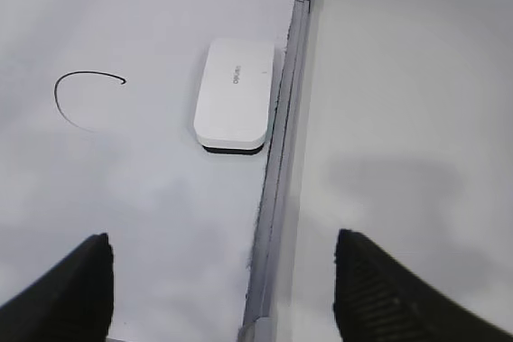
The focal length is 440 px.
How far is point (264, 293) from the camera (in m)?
0.298
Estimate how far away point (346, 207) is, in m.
0.350
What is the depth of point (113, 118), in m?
0.409
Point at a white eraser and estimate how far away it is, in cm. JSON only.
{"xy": [230, 119], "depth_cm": 36.7}
